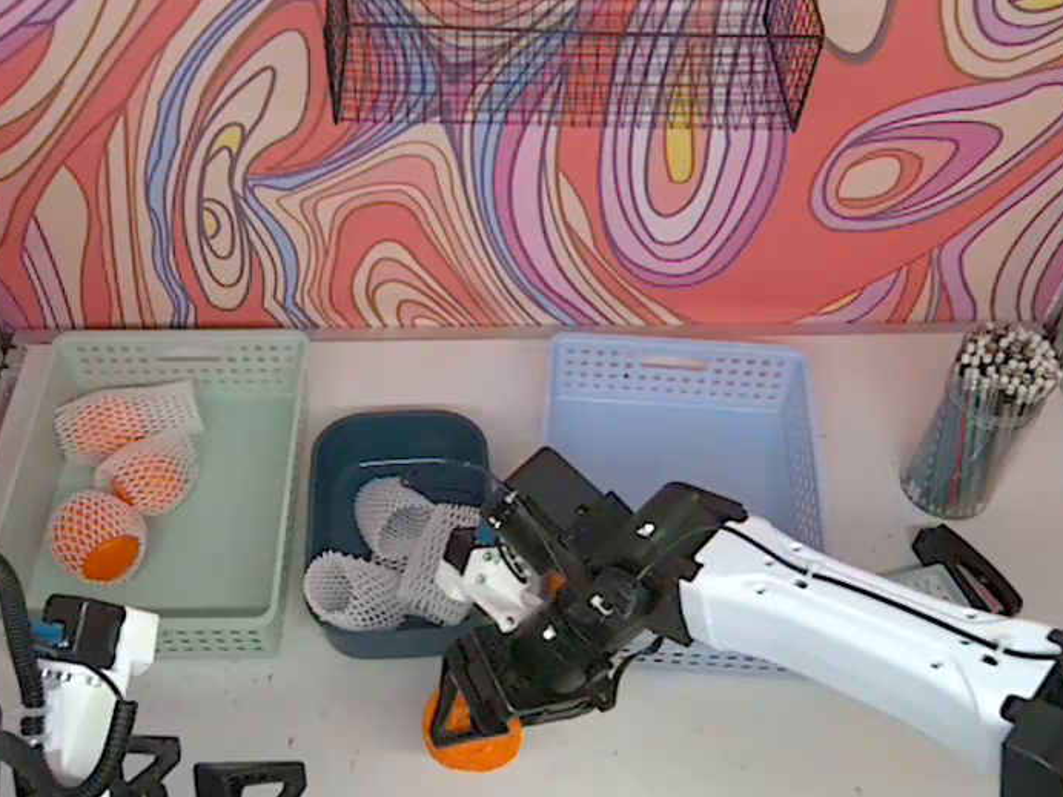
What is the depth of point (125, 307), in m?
1.234
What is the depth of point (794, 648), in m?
0.565
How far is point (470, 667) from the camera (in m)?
0.745
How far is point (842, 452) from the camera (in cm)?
114.1
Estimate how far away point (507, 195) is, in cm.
113.7
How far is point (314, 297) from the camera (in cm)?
123.2
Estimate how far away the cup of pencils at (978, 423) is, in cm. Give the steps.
Real span ≈ 20.9 cm
Endpoints: (929, 522), (1028, 324)
Apparent span = √((1028 - 929)² + (522 - 324)²) = 221 px
Focal length ≈ 1130 px
Distance = focal length · real span / apparent span = 1130 · 20.9 / 221 = 106.9 cm
